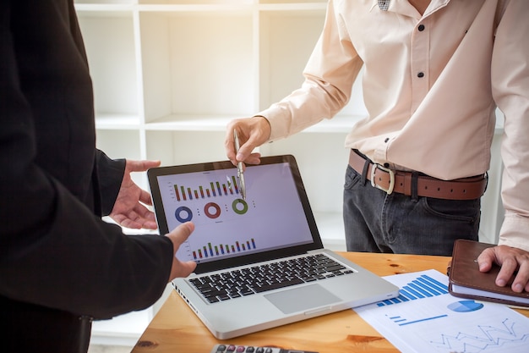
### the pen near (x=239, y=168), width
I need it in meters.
0.01 metres.

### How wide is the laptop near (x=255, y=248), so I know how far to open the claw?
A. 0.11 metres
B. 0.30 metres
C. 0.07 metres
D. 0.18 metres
B

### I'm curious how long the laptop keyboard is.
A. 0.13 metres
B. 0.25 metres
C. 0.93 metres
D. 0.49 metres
B

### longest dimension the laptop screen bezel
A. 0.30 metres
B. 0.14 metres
A

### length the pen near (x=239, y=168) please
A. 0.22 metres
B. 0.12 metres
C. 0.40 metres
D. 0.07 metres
B

